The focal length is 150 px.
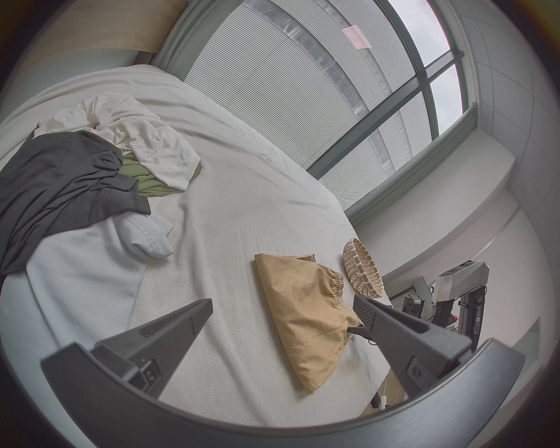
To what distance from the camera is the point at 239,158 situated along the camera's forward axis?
0.481 metres

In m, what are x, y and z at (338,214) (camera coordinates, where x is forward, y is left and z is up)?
(1.102, -0.453, 0.074)

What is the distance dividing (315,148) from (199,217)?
134.6 cm

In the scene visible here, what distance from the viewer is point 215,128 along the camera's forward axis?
48.8cm

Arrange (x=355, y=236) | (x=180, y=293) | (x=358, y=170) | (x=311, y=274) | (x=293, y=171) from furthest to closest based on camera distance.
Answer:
(x=358, y=170) → (x=355, y=236) → (x=293, y=171) → (x=311, y=274) → (x=180, y=293)

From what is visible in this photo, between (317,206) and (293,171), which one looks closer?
(317,206)

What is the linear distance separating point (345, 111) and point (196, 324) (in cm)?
156.5

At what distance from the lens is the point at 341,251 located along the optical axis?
25.77 inches

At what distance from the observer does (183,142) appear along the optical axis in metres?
0.276

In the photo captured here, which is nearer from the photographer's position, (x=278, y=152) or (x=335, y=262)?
(x=335, y=262)

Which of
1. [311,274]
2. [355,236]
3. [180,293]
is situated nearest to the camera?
[180,293]

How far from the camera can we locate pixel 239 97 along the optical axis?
0.856 meters

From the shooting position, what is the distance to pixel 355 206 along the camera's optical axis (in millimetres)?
1706

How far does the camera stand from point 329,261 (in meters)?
0.502

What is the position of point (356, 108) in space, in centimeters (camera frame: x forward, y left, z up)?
(104.5, -69.0, 102.9)

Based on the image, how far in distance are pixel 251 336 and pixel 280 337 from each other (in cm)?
5.0

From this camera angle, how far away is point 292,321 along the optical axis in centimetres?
21.5

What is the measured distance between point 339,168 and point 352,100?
65.2 cm

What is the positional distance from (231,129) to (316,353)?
811 mm

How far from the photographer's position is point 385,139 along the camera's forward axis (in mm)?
1192

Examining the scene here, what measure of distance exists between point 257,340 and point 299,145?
54.46 inches

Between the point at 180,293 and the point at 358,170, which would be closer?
the point at 180,293

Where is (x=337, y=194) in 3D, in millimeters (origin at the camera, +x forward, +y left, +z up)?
(1633, -663, 343)
